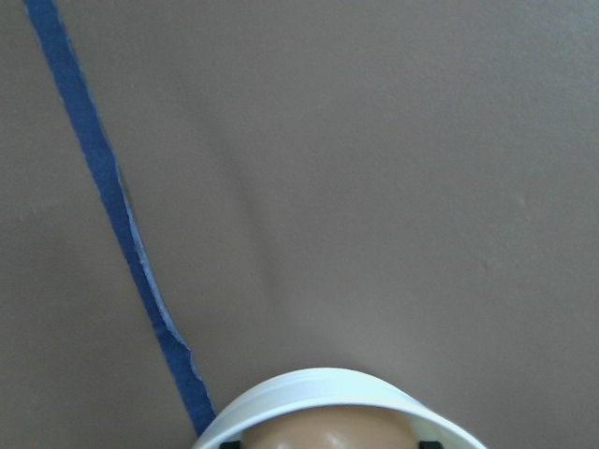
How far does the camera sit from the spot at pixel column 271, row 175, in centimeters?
~15.7 centimeters
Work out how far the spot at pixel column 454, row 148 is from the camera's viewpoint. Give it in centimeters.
~16.0 centimeters
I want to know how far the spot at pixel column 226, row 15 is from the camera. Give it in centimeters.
~15.0 centimeters
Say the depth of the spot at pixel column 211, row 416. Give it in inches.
~6.5 inches
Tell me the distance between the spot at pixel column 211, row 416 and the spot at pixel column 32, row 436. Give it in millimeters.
~66 millimeters
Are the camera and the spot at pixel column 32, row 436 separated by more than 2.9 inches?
yes
